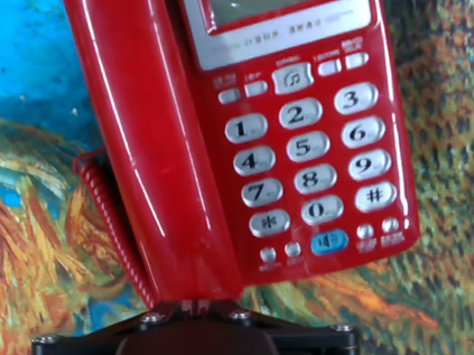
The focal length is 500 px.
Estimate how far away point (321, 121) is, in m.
0.27
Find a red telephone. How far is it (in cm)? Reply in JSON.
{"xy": [238, 64], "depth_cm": 26.9}
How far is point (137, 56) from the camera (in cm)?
24.8
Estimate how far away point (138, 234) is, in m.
0.27
